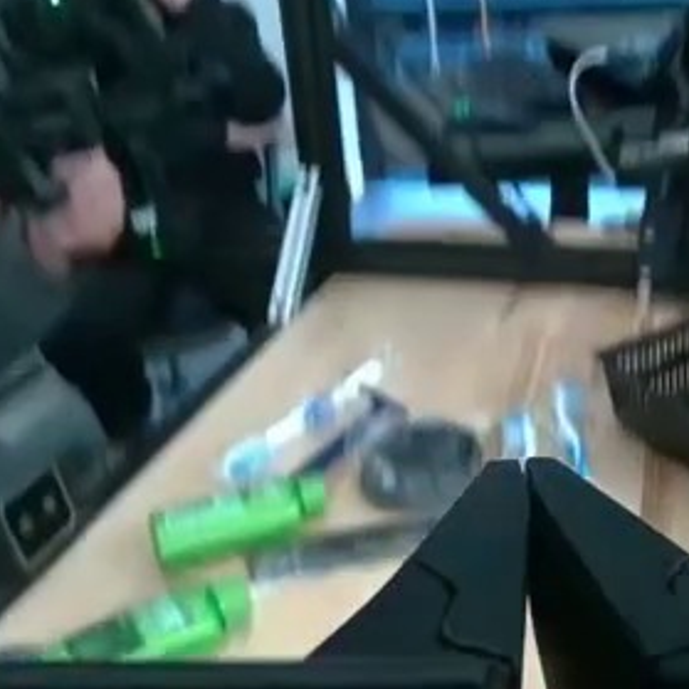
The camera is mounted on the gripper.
What's the distance to the green bottle at pixel (225, 524) from the camera position? 17.3 inches
What is the longest dimension of the green bottle at pixel (225, 524)? 3.8 inches
Would a 0.6 inches slot accommodate the green bottle at pixel (225, 524) widthwise? Write 1 for yes and 0 for no. 0
